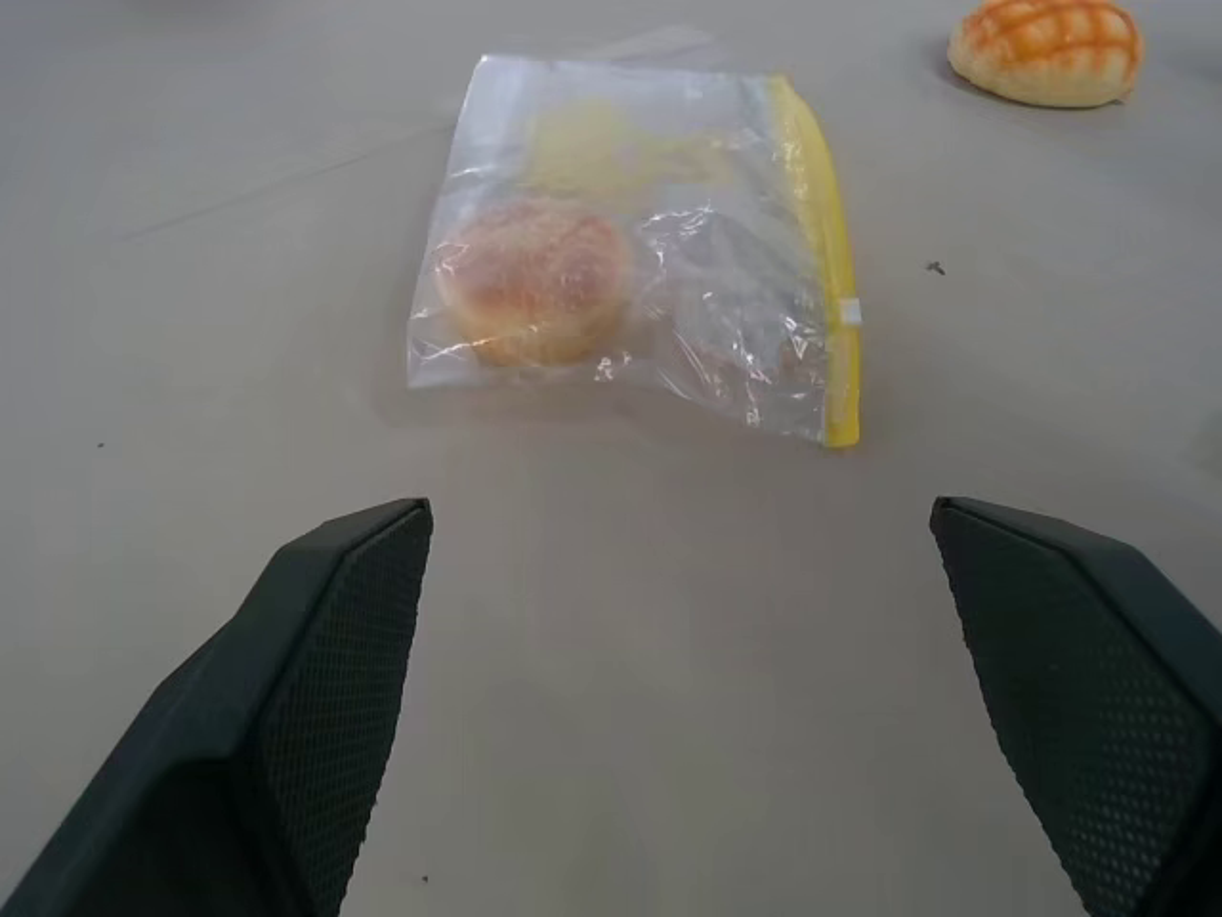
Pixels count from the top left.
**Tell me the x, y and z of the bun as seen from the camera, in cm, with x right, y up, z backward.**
-2.2, 5.2, -21.6

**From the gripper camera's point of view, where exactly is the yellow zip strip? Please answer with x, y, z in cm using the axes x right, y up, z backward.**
6.7, 10.7, -25.7

